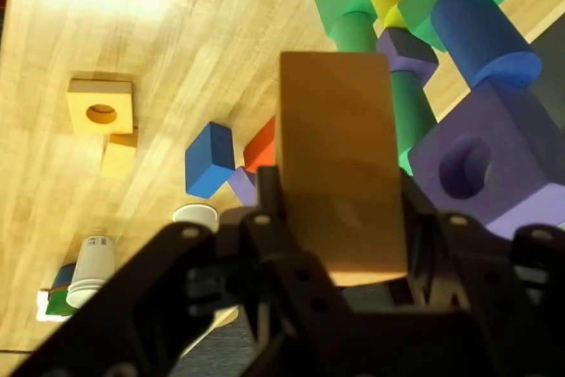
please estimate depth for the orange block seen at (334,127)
6.1 inches.

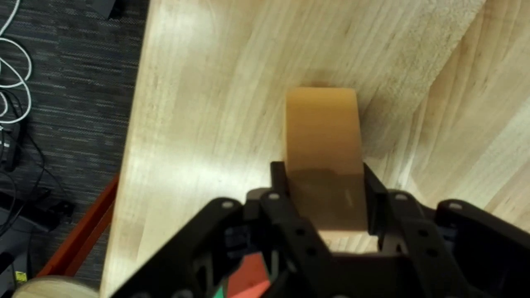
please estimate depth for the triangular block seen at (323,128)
6.0 inches.

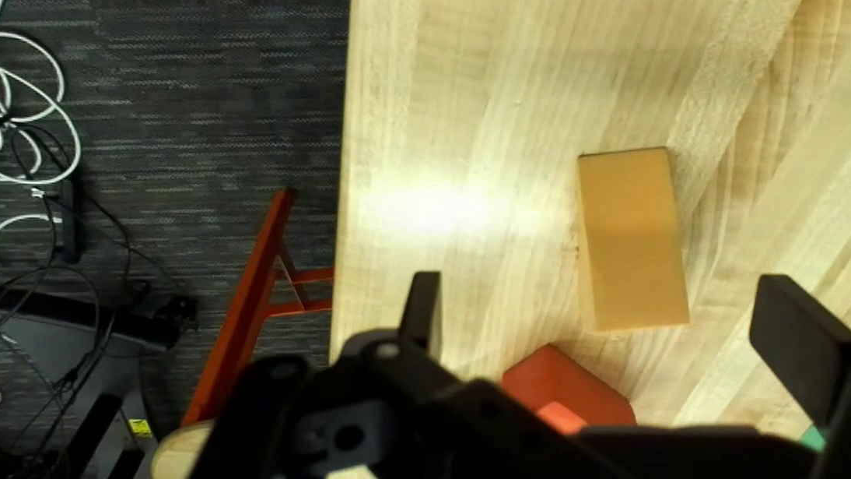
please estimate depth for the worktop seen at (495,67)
8.6 inches.

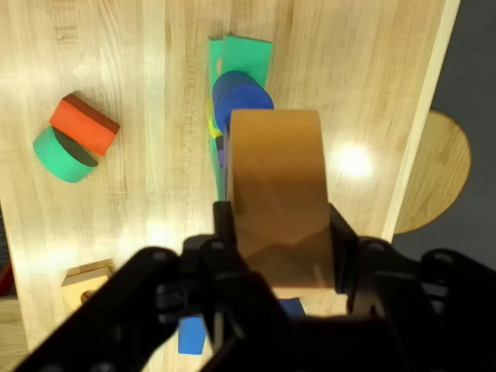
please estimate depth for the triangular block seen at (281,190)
6.1 inches.

